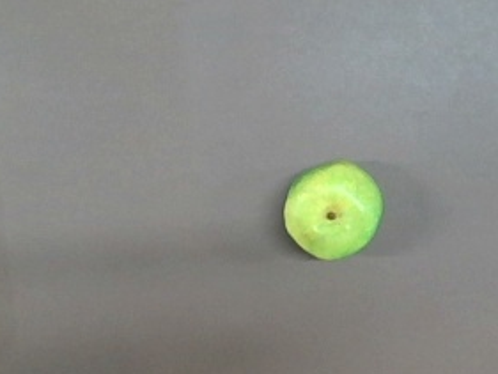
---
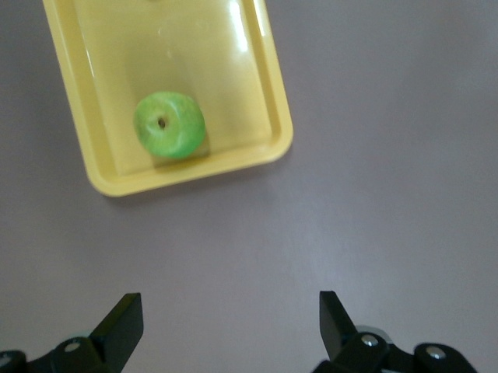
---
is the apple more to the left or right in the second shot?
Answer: left
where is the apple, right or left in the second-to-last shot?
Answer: right
